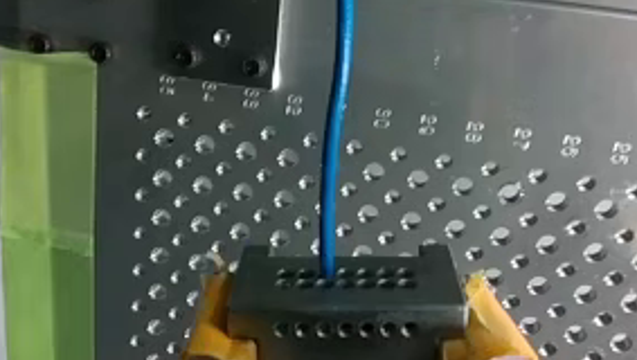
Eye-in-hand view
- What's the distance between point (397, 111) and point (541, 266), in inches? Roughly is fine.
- 4 inches.
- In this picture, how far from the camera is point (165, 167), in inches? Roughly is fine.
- 13 inches.
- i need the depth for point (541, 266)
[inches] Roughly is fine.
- 12 inches.
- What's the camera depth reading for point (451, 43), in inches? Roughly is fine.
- 11 inches.
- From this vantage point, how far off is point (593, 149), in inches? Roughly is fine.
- 11 inches.
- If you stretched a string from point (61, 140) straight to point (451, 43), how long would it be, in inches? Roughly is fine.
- 7 inches.
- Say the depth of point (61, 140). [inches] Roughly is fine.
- 13 inches.
